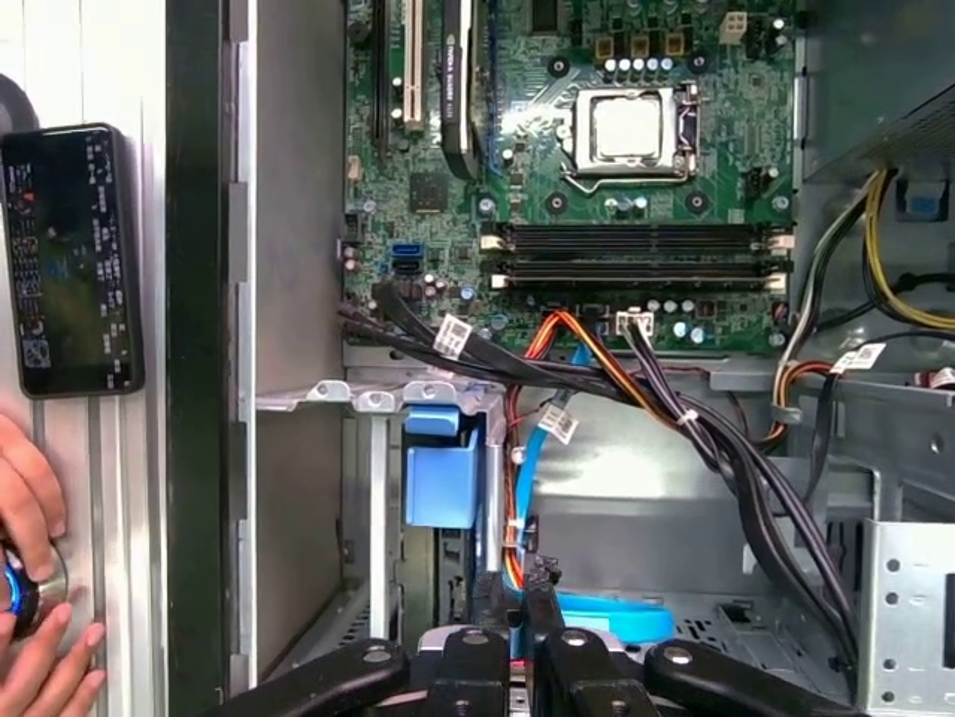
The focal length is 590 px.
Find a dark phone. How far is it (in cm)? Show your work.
Location: (70, 239)
Edge pixels: (59, 129), (84, 395)
Size in pixels = sqrt((84 - 59)^2 + (395 - 129)^2) = 267 px
Actual size ≈ 16.4 cm
Distance = focal length * actual size / size in pixels = 590 * 16.4 / 267 = 36.2 cm
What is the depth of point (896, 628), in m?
0.175
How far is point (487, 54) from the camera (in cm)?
29.2
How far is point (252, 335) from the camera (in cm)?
18.8
